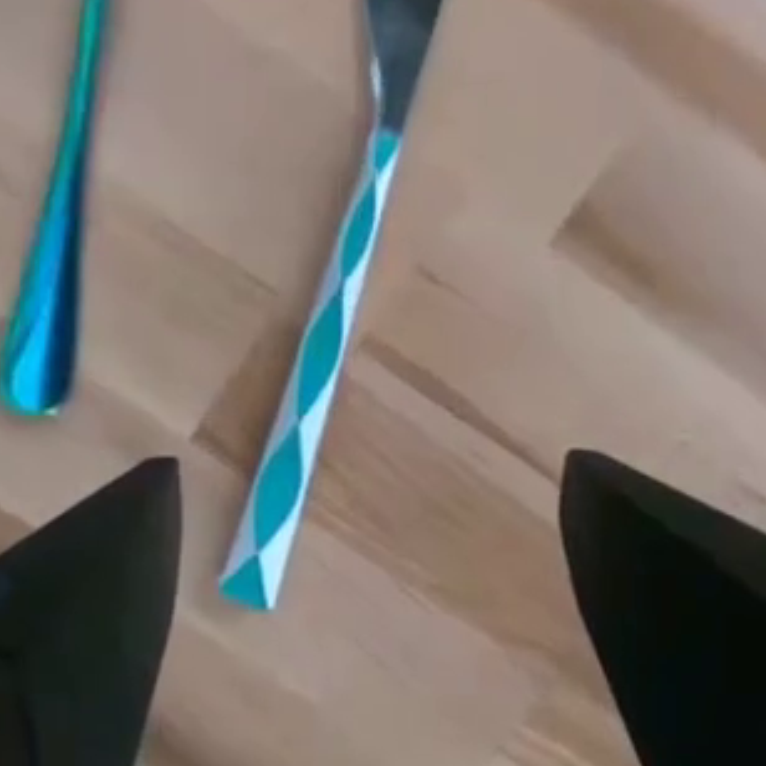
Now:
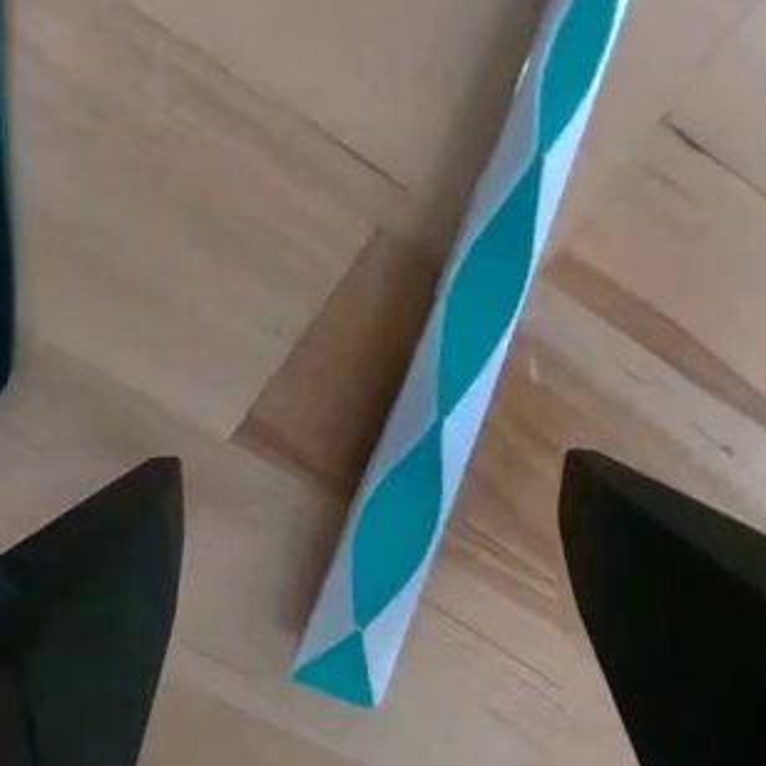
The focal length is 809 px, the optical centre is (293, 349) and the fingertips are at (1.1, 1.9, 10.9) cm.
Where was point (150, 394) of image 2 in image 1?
[144, 408]
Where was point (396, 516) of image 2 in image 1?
[277, 485]
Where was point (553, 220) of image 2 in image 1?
[361, 316]
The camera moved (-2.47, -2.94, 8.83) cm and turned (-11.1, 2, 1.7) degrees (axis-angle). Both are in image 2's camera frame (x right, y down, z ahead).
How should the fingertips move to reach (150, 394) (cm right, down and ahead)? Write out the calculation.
Match in image 1: (144, 408)
Lens distortion: small
Corrected for the turn = (144, 408) rotated by (11.1, -2, -1.7) degrees = (113, 255)
Disparity in y = 255 - 394 = -139 px
Pixels from centre = 255 - 349 = -94 px
Depth = (focal length × move down - pixels from centre × move ahead) / disparity = (809 × (-2.94) - (-94) × 8.83) / (-139) = (-2378.46 - (-830.02)) / (-139) = -1548.44 / (-139) = 11.1 cm
Right of the camera = (x - centre x) × depth / focal length = (150 - 293) × 11.1 / 809 = -2.0 cm
Down from the camera = (y - centre y) × depth / focal length = (394 - 349) × 11.1 / 809 = 0.6 cm
Offset = (right, down, depth) - fingertips = (-2.0, 0.6, 11.1) - (1.1, 1.9, 10.9) = (-3.1, -1.3, 0.2) cm
Between the fingers? maybe
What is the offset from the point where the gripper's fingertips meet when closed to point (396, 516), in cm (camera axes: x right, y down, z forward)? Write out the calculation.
Match in image 1: (277, 485)
Lens distortion: small
Corrected for the turn = (277, 485) rotated by (11.1, -2, -1.7) degrees = (251, 328)
Disparity in y = 328 - 516 = -188 px
Pixels from centre = 328 - 349 = -21 px
Depth = (focal length × move down - pixels from centre × move ahead) / disparity = (809 × (-2.94) - (-21) × 8.83) / (-188) = (-2378.46 - (-185.43)) / (-188) = -2193.03 / (-188) = 11.7 cm
Right of the camera = (x - centre x) × depth / focal length = (396 - 293) × 11.7 / 809 = 1.5 cm
Down from the camera = (y - centre y) × depth / focal length = (516 - 349) × 11.7 / 809 = 2.4 cm
Offset = (right, down, depth) - fingertips = (1.5, 2.4, 11.7) - (1.1, 1.9, 10.9) = (0.4, 0.5, 0.8) cm
Between the fingers? maybe
